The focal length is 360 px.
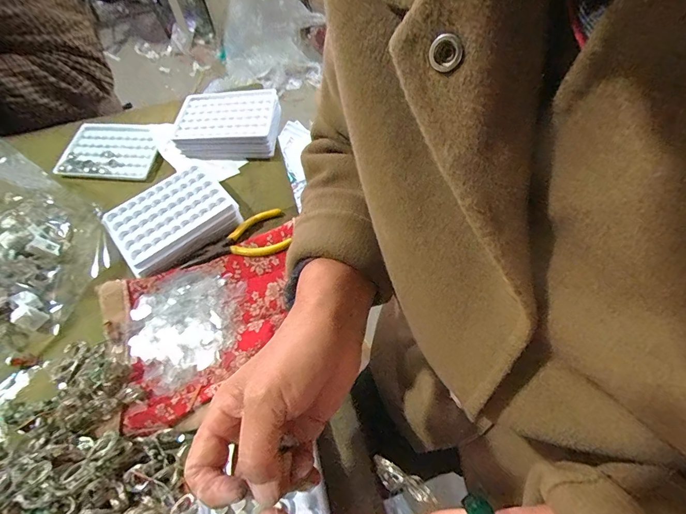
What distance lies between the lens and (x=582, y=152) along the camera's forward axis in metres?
0.130

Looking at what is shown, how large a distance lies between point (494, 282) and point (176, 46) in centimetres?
204.9

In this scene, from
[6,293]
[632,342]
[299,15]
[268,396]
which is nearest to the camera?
[632,342]

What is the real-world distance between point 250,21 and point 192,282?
153.6 cm

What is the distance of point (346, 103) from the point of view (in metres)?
0.196

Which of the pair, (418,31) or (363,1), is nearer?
(418,31)

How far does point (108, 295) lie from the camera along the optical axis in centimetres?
36.5

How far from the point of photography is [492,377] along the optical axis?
7.89 inches

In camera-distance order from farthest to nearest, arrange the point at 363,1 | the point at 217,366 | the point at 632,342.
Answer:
the point at 217,366
the point at 363,1
the point at 632,342

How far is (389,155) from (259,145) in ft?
1.025

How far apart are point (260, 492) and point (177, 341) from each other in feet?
0.652

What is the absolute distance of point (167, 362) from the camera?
340 millimetres

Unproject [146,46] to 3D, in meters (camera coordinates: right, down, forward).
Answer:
(-0.950, -1.020, 1.752)

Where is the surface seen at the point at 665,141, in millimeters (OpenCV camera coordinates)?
(99, -35, 111)

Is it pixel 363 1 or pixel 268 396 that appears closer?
pixel 363 1

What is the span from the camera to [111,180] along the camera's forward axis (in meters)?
0.470

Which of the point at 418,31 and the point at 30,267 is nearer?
the point at 418,31

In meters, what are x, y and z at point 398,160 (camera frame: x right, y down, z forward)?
(0.029, -0.051, 0.191)

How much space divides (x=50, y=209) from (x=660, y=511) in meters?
0.599

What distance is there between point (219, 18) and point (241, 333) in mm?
1832

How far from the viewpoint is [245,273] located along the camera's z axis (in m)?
0.387

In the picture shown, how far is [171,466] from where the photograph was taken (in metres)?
0.304

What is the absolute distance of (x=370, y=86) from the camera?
0.184 meters
